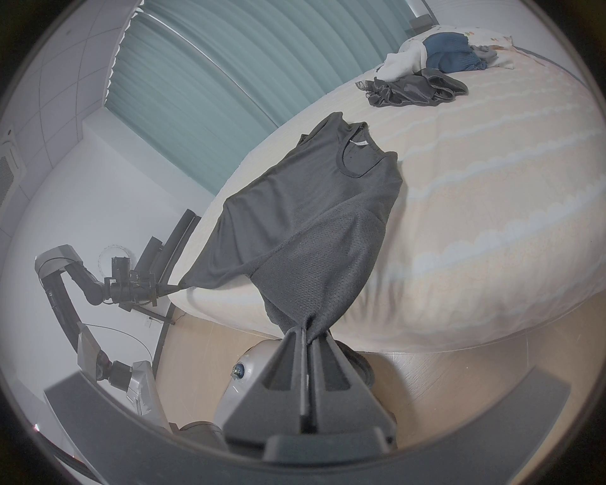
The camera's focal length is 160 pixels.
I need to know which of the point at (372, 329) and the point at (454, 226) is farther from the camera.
The point at (372, 329).

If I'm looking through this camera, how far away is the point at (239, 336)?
94 cm.

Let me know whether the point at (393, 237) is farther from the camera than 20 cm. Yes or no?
No.

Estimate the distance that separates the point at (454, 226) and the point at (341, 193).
14 cm.

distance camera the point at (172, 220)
203 cm.

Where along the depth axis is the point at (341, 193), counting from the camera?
21 cm.

